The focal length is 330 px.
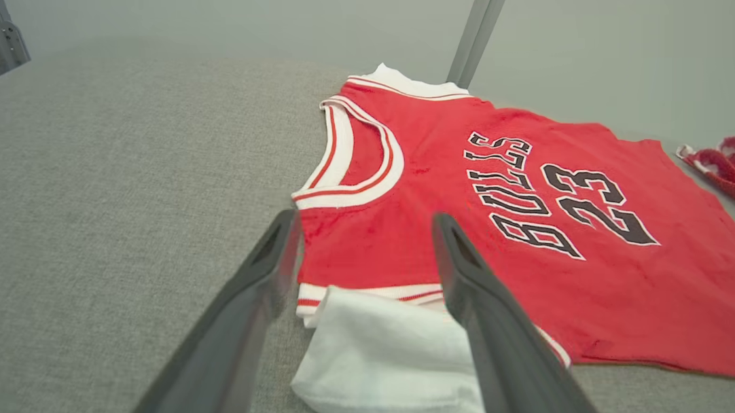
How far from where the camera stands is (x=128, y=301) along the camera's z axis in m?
0.160

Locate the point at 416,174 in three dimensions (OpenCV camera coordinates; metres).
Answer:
(0.039, -0.025, 0.265)

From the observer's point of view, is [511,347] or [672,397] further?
[672,397]

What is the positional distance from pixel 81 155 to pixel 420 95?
32.3 centimetres

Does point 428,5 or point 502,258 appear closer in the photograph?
point 502,258

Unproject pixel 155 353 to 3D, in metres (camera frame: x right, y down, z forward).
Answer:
(-0.099, 0.069, 0.149)

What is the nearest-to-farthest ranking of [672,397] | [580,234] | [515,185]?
[672,397] < [580,234] < [515,185]

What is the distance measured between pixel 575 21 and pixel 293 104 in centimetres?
69.5

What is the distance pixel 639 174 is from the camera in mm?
352

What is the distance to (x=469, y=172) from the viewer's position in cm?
28.5

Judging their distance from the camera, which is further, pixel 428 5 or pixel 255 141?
pixel 428 5

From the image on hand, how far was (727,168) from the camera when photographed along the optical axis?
0.390 metres

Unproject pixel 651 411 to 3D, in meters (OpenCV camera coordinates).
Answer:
(0.159, 0.115, 0.183)

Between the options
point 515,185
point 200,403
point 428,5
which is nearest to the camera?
point 200,403

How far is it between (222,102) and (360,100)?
0.132 meters

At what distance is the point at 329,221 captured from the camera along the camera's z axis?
0.206m

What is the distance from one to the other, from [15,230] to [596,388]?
1.104 ft

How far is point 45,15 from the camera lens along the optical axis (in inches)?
24.30

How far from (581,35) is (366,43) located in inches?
18.22

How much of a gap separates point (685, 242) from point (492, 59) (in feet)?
1.922

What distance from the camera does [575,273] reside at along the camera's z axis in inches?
8.93

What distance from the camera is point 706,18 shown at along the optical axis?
0.694m

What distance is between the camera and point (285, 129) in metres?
0.281
